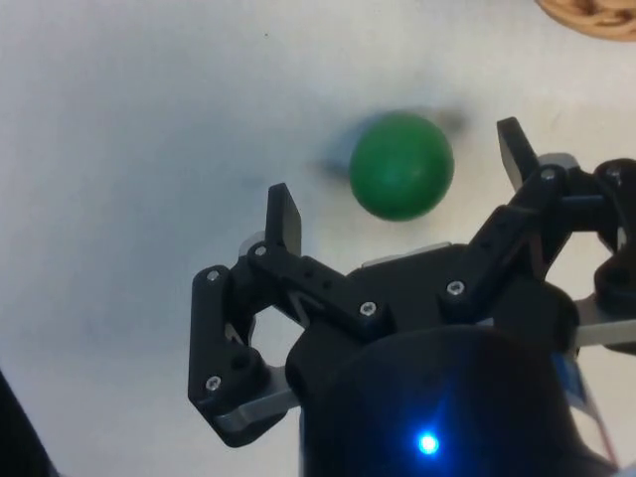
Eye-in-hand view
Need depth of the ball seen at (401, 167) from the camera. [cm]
23.3 centimeters

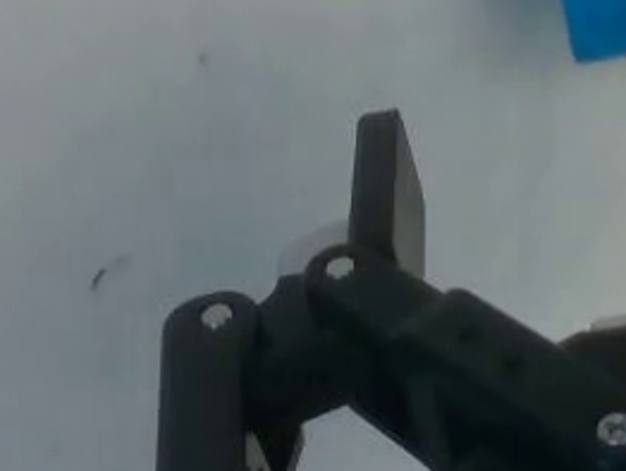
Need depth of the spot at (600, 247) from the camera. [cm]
38.6 centimeters

